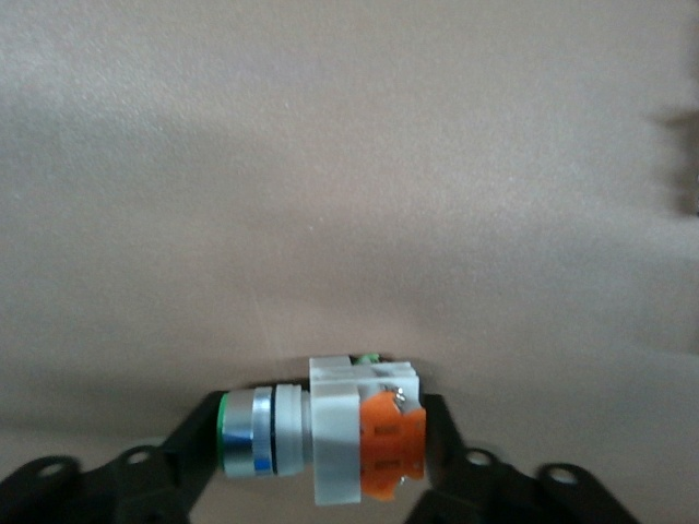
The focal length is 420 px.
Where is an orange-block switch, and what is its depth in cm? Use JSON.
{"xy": [391, 437], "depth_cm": 12.3}
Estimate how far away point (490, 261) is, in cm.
14.7
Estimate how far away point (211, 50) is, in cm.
12.3
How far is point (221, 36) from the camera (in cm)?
12.3
